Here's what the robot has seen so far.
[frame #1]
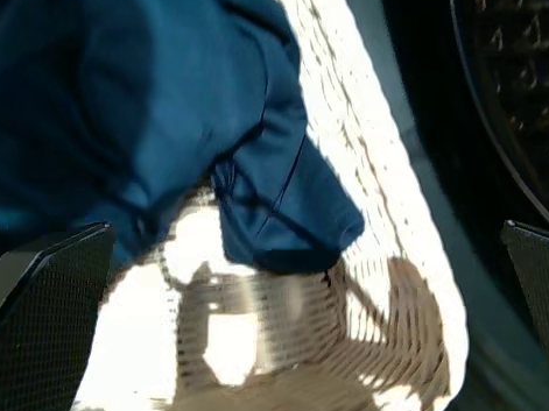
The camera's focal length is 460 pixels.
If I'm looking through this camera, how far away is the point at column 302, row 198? 0.241 m
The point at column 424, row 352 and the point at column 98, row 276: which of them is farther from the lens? The point at column 424, row 352
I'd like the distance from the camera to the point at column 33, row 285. 0.072 m
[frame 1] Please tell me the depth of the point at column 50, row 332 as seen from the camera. 0.078 m
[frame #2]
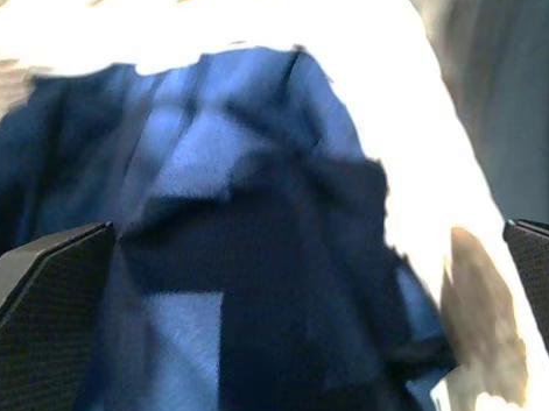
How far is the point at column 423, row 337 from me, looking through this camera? 0.125 m
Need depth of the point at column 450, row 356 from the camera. 0.127 m
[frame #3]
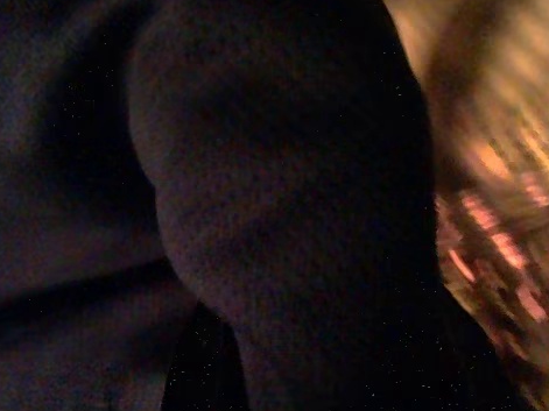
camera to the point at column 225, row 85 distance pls 0.102 m
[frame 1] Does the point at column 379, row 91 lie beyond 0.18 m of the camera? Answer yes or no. Yes
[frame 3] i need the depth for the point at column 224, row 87 0.102 m
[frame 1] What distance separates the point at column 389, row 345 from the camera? 0.214 m
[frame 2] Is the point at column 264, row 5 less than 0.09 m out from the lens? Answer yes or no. No
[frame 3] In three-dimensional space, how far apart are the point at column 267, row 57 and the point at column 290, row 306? 0.054 m
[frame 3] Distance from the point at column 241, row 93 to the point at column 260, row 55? 0.009 m
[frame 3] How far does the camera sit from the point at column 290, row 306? 0.093 m
